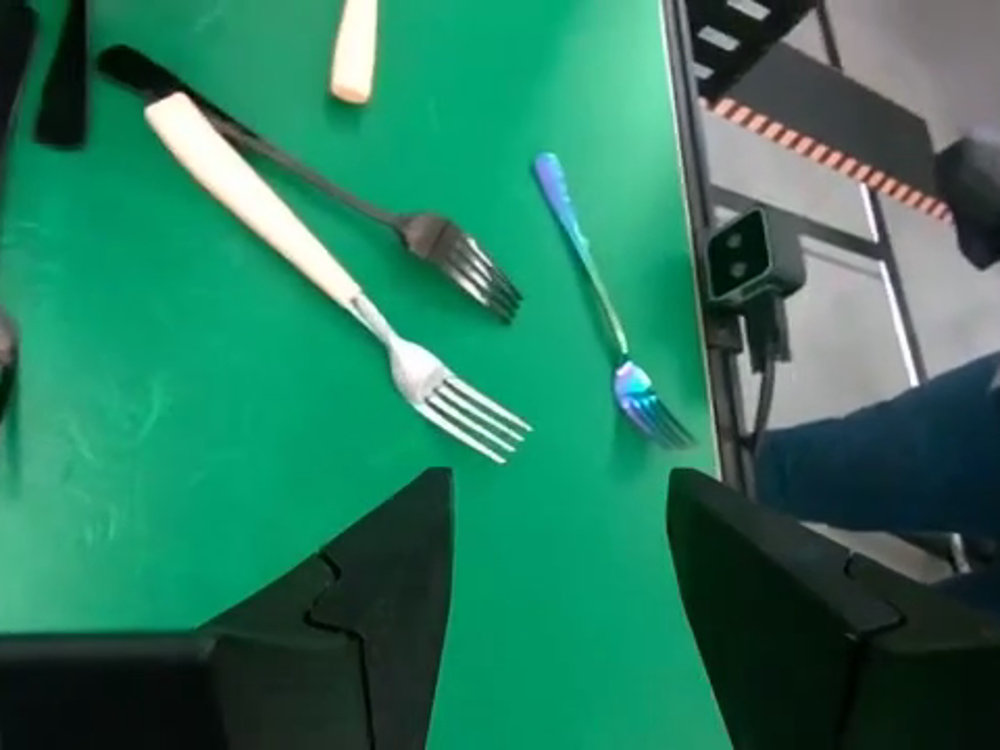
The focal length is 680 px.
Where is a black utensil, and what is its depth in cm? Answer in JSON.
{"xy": [432, 232], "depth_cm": 30.4}
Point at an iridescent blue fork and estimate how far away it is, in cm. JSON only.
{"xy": [653, 417], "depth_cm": 33.4}
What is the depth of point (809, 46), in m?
2.504
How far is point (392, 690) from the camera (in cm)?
7.0
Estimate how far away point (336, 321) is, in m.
0.283
